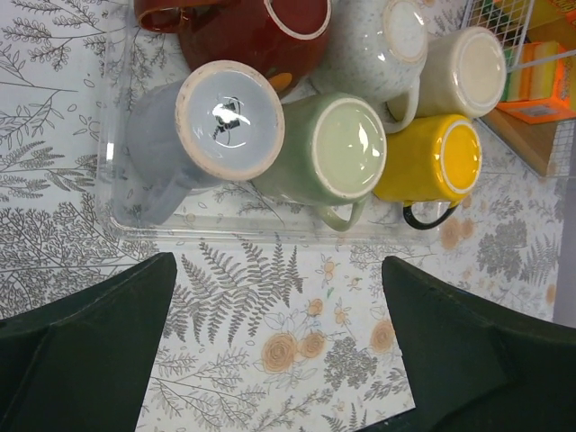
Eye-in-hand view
Toward the white mug @ x=463, y=76, the yellow mug @ x=435, y=157 must move in the image in this vertical direction: up.
With respect to the fingertips, the white mug @ x=463, y=76 shows up on the right side of the frame.
For horizontal centring in the image, the yellow mug @ x=435, y=157 has to move to the left.
